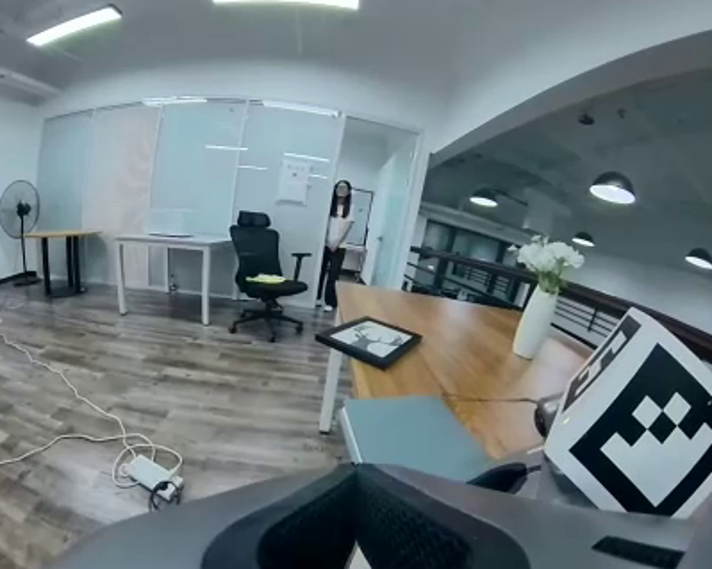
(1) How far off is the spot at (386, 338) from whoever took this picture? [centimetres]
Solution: 56.4
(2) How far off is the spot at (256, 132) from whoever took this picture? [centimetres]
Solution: 291.0
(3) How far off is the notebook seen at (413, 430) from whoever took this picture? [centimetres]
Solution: 28.5
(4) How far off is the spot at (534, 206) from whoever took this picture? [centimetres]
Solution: 475.9
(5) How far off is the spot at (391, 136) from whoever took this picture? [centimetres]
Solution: 341.1
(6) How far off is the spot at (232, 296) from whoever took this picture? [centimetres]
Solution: 305.3
